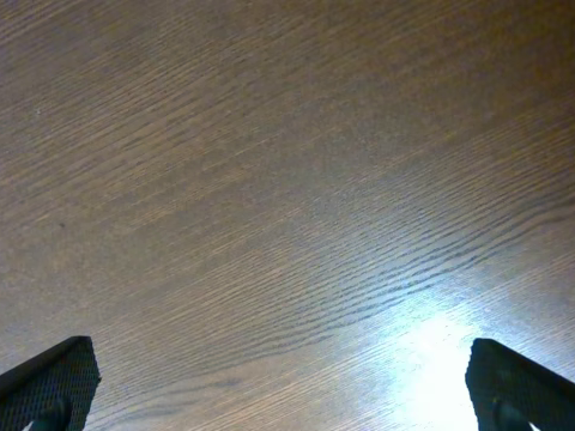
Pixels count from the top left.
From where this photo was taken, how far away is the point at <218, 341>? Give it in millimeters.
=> approx. 282 mm
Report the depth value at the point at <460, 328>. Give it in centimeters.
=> approx. 29.6 cm
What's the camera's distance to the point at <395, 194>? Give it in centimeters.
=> approx. 27.4 cm
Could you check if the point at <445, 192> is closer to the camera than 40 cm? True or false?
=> true
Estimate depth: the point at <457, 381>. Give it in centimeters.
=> approx. 30.4 cm
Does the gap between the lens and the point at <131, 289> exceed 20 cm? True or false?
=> true
